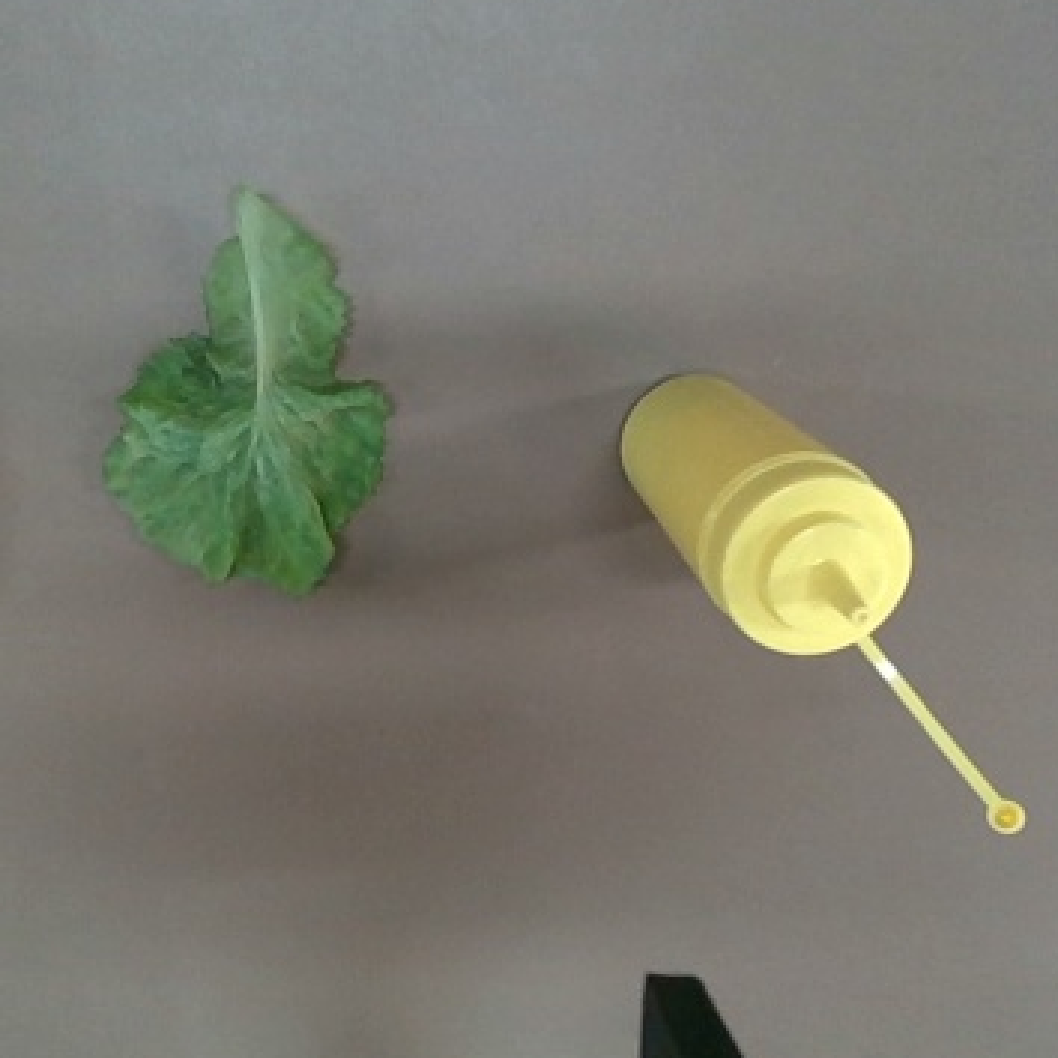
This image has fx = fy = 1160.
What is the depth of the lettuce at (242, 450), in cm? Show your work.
True span ≈ 14.2 cm
Edge pixels: (178, 561), (336, 290)
Span in pixels = √((336 - 178)² + (561 - 290)²) = 314 px
Depth = focal length × true span / span in pixels = 1160 × 14.2 / 314 = 52.5 cm
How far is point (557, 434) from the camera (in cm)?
52.1
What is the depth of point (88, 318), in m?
0.503
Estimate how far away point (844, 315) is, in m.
0.503
